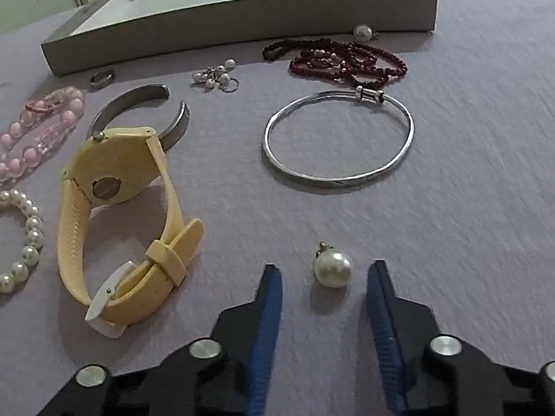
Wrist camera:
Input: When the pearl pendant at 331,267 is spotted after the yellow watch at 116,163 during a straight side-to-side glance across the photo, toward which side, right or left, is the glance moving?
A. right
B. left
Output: A.
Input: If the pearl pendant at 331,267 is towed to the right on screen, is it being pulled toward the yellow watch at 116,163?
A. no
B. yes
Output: A.
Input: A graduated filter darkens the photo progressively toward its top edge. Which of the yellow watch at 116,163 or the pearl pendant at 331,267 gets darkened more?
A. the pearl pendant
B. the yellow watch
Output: B.
